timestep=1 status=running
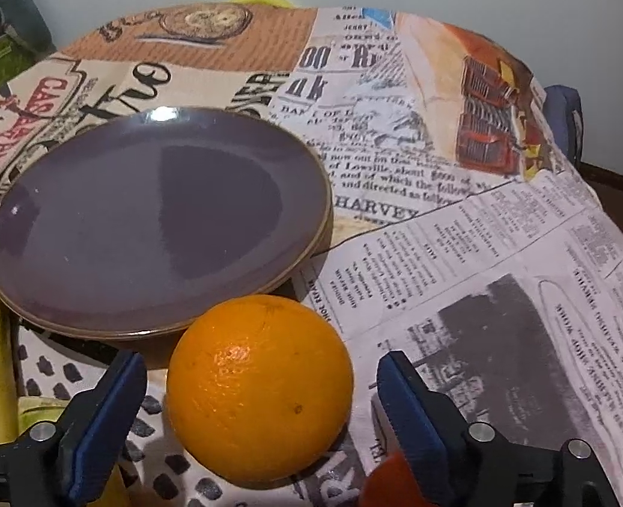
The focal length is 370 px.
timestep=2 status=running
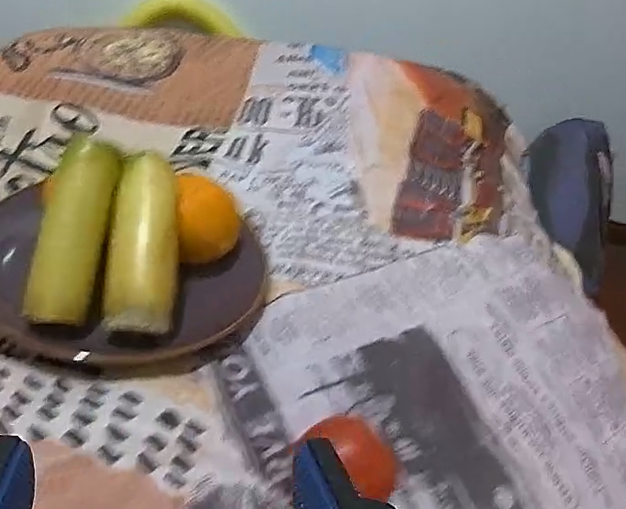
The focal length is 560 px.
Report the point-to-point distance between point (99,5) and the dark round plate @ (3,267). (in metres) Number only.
1.228
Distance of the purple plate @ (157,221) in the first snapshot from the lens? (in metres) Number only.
0.189
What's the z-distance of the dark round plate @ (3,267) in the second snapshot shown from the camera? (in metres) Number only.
0.311
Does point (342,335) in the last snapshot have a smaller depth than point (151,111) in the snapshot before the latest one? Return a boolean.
false
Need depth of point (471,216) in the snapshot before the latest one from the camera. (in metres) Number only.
0.206
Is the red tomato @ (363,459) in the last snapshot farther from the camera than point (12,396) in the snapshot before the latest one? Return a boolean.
true
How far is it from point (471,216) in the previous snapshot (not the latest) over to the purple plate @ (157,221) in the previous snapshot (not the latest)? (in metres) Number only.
0.179
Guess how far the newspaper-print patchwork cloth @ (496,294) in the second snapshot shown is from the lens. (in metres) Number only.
0.385
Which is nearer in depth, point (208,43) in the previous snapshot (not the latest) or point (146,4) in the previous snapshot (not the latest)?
point (208,43) in the previous snapshot (not the latest)
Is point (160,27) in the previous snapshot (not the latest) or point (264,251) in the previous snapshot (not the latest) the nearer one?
point (264,251) in the previous snapshot (not the latest)
